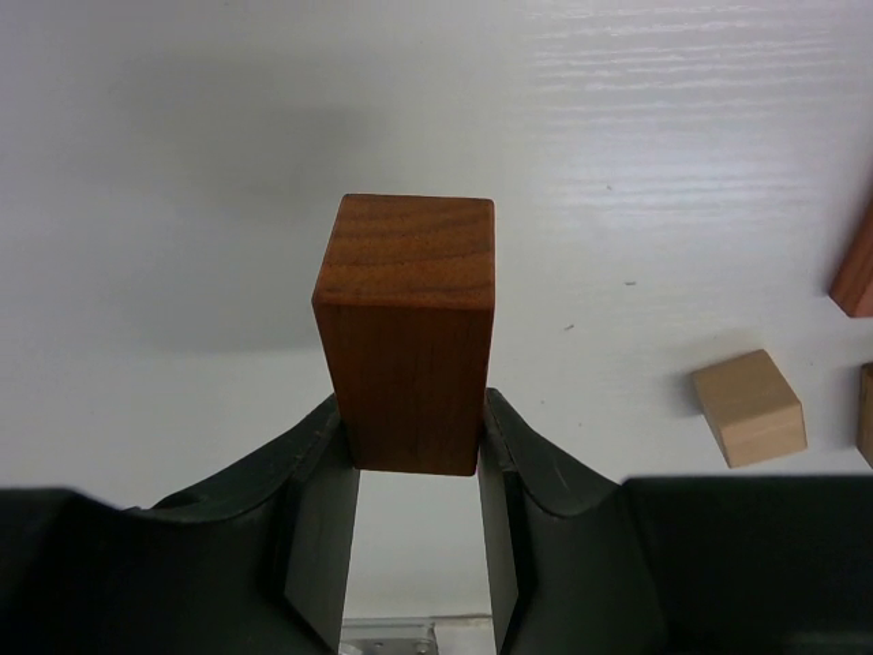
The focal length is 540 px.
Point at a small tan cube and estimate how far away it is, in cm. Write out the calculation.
Location: (753, 410)
Endpoints: (734, 358), (770, 457)
Span in pixels = sqrt((770 - 734)^2 + (457 - 358)^2) = 105 px
Actual span ≈ 4.0 cm
Distance = focal length * actual span / span in pixels = 540 * 4.0 / 105 = 20.6 cm
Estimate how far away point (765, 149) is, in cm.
16.0
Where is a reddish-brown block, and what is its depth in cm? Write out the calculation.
Location: (404, 287)
Endpoints: (319, 327), (491, 338)
Span in pixels = sqrt((491 - 319)^2 + (338 - 327)^2) = 172 px
Actual span ≈ 2.8 cm
Distance = focal length * actual span / span in pixels = 540 * 2.8 / 172 = 8.8 cm
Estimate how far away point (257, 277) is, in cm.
19.1
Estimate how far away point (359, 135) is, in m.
0.159
